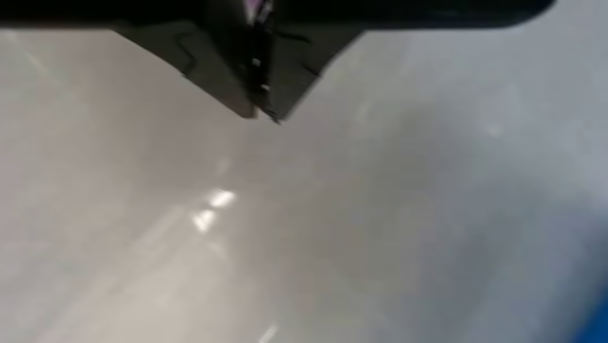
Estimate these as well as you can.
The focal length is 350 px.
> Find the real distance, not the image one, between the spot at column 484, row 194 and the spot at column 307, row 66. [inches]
3.5
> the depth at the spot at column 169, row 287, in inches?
4.8
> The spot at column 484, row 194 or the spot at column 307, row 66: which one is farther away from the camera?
spot at column 484, row 194
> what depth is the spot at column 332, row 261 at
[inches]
4.9
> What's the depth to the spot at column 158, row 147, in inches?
5.1
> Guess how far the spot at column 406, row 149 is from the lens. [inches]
5.1
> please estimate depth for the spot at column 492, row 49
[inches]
5.3
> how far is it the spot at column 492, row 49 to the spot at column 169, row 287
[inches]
5.8
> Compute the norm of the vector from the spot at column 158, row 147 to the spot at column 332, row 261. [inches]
3.0
